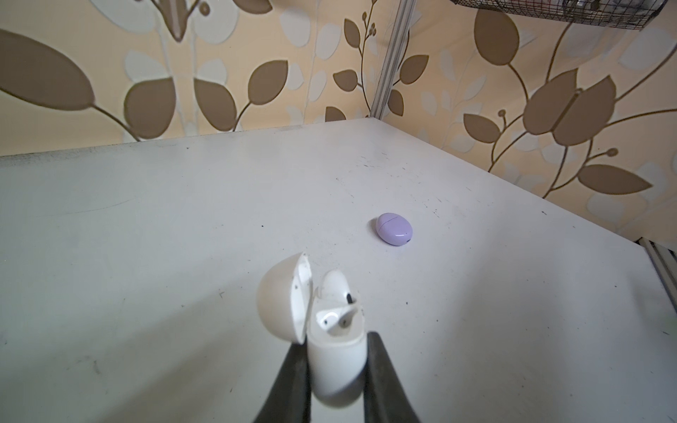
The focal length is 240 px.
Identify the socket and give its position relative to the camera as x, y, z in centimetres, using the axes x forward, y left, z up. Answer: (8.1, 0.2, -3.6)
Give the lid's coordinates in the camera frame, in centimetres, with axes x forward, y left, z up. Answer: (8.5, 2.1, -2.9)
